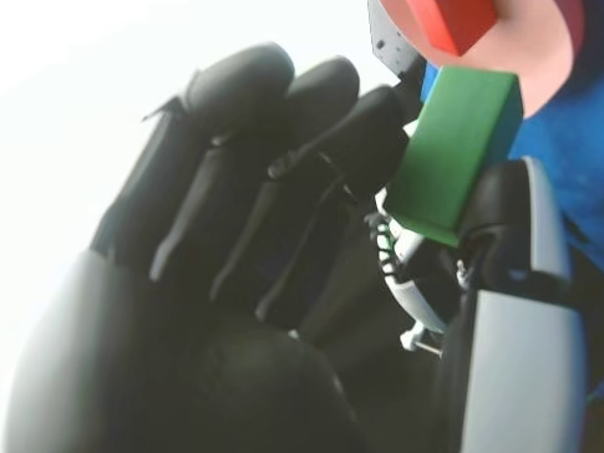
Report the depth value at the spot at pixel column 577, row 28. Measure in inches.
About 6.2 inches from the camera.

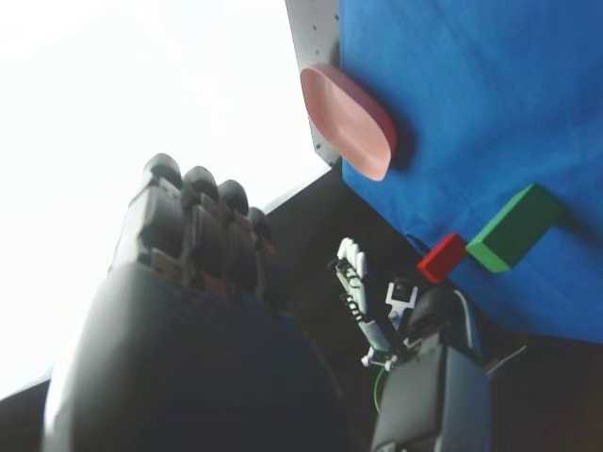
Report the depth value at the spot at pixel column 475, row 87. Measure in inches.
About 7.2 inches from the camera.

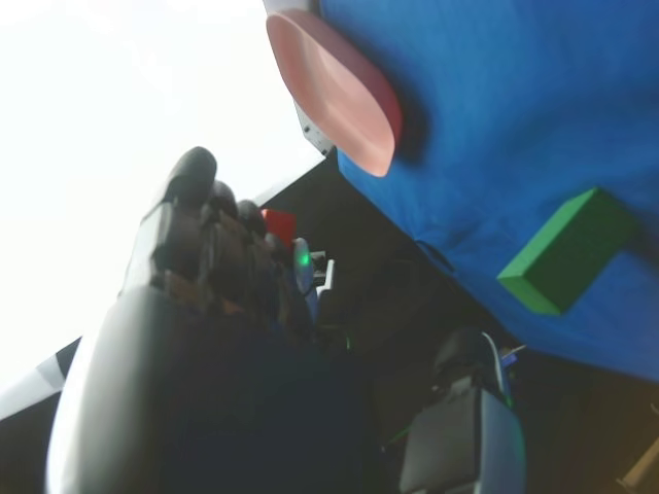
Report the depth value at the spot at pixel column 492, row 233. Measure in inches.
About 10.4 inches from the camera.

